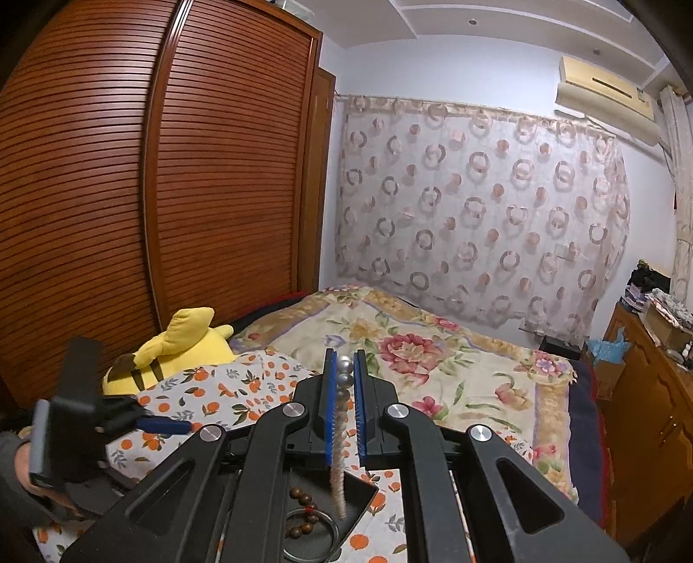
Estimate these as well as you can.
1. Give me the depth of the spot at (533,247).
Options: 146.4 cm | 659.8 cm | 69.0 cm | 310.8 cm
146.4 cm
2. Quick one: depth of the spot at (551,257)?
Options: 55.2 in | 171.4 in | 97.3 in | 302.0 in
55.2 in
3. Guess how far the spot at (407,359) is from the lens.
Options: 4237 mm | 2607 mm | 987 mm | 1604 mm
987 mm
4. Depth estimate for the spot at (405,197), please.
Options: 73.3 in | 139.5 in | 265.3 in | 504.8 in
73.3 in
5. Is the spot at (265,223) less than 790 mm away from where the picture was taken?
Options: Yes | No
No
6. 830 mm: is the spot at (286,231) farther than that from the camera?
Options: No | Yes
Yes
